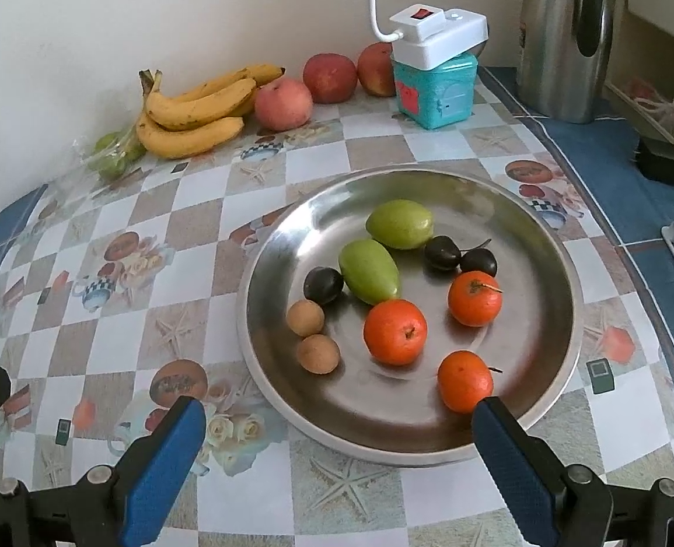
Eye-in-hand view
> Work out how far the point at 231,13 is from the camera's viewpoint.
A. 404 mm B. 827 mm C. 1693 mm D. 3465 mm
A. 404 mm
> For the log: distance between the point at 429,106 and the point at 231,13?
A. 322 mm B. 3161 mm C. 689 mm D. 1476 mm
A. 322 mm
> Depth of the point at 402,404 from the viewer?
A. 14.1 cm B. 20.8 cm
B. 20.8 cm
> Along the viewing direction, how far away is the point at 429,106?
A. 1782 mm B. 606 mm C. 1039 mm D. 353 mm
D. 353 mm
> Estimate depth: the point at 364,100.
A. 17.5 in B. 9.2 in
A. 17.5 in
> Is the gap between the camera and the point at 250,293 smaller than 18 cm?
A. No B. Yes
A. No
